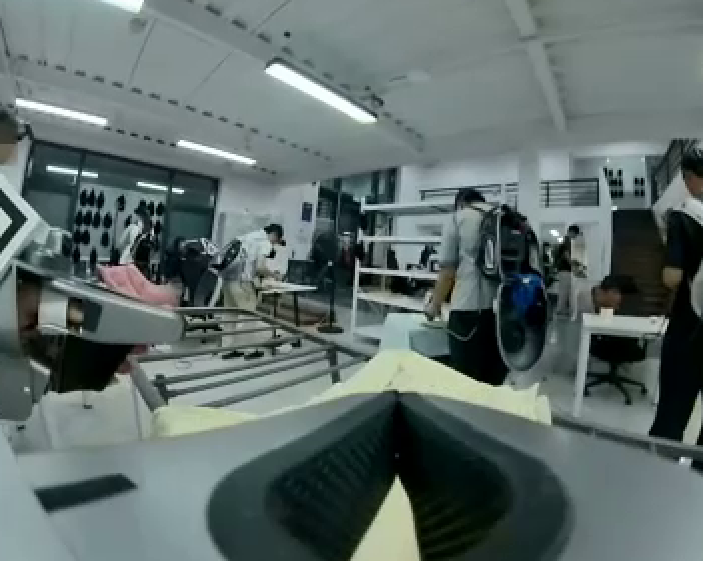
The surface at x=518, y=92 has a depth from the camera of 230 centimetres.
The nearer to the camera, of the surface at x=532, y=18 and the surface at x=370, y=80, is the surface at x=532, y=18.
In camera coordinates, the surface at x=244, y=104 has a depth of 331 centimetres.
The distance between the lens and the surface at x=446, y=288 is 176 centimetres.
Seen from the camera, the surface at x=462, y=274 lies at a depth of 163 centimetres.
